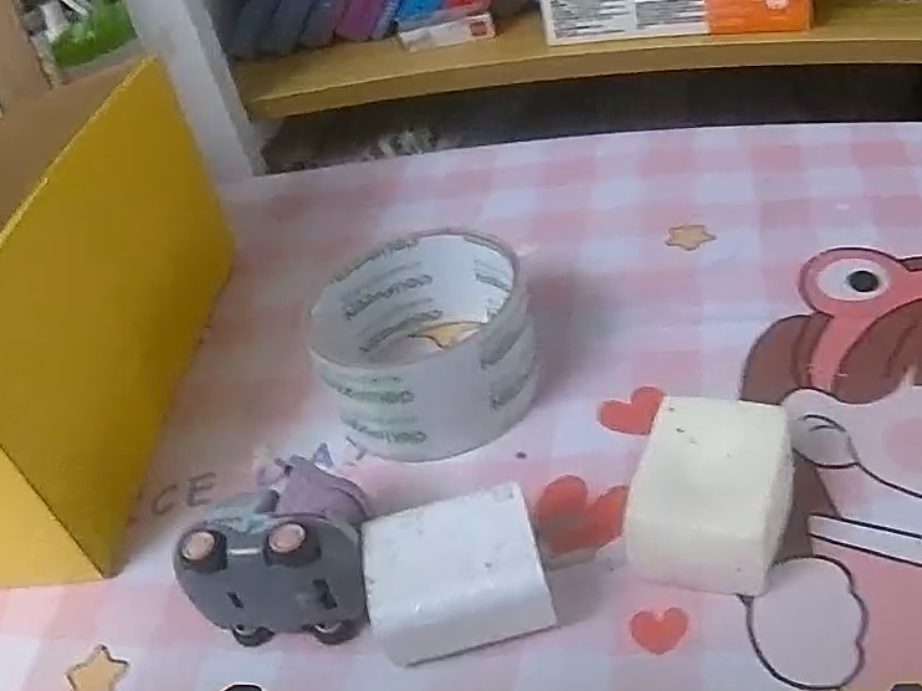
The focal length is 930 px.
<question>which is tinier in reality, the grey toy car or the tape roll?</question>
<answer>grey toy car</answer>
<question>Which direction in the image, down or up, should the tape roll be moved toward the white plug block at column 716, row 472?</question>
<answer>down</answer>
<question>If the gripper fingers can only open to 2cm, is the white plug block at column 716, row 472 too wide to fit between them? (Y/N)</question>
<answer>Y</answer>
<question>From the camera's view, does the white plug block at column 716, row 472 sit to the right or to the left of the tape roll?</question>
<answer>right</answer>
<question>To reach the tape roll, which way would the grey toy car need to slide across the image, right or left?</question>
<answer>right</answer>
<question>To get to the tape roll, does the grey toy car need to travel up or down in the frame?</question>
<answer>up</answer>
